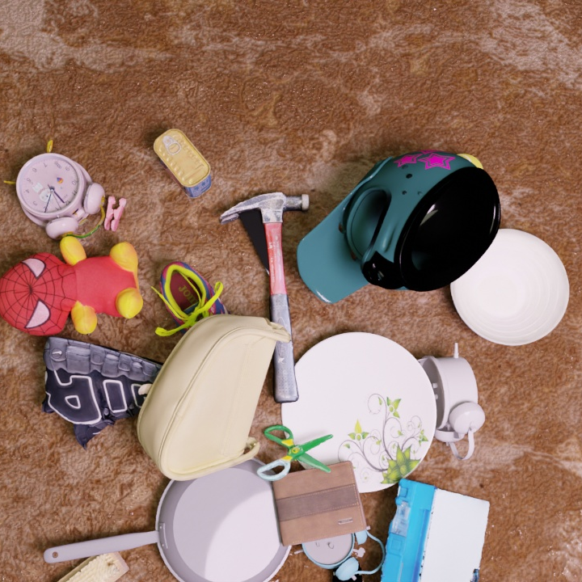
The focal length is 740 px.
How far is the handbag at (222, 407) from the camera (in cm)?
102.7
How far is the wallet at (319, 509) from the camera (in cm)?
104.3
